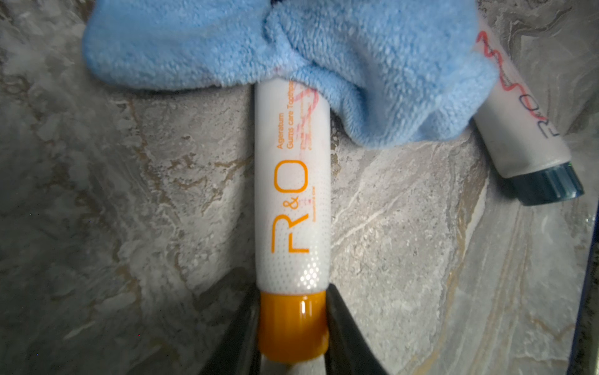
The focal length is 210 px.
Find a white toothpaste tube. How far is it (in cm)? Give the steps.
Pixel: (292, 159)
Endpoints: (255, 221), (330, 220)
Size in pixels = √((330 - 255)² + (221 - 220)²) = 75 px
True size ≈ 3.3 cm
Depth = focal length · true size / size in pixels = 210 · 3.3 / 75 = 9.2 cm
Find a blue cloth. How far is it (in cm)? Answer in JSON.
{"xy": [387, 57], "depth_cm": 8.1}
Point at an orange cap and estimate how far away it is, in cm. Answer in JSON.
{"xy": [292, 330], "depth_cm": 7.7}
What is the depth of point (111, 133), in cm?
10.2
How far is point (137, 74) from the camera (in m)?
0.096
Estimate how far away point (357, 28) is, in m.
0.081
